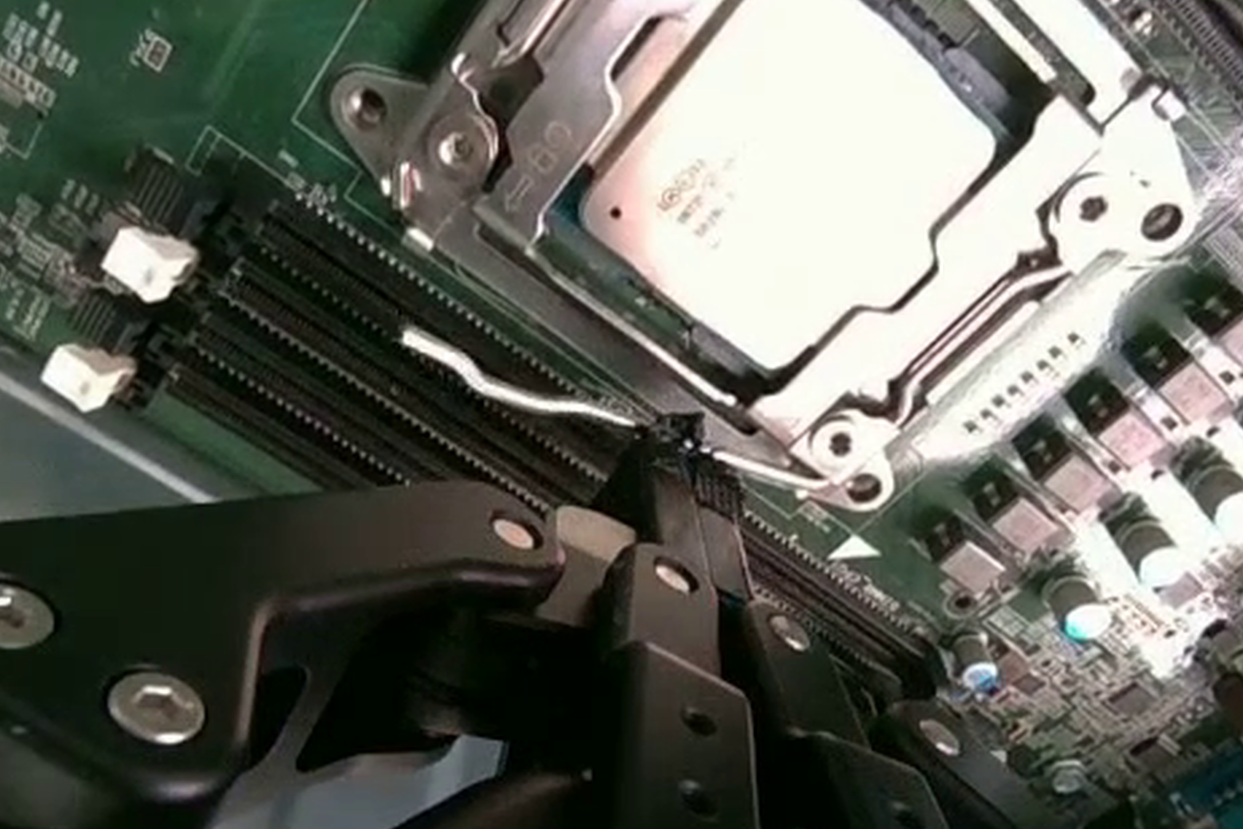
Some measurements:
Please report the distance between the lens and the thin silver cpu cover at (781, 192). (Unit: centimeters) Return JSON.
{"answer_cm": 13.8}

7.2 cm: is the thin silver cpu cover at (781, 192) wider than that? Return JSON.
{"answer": false}

